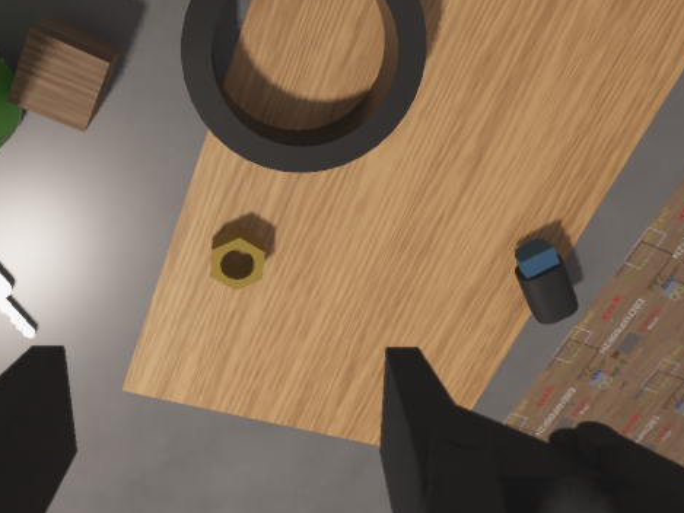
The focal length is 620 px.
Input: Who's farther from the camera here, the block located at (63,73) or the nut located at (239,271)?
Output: The nut is the farther one.
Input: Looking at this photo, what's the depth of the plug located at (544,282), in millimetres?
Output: 330mm from the camera.
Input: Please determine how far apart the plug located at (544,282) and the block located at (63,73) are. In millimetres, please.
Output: They're about 248mm apart.
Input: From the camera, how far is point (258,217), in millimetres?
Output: Close to 305mm.
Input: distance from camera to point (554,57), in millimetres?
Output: 292mm or so.
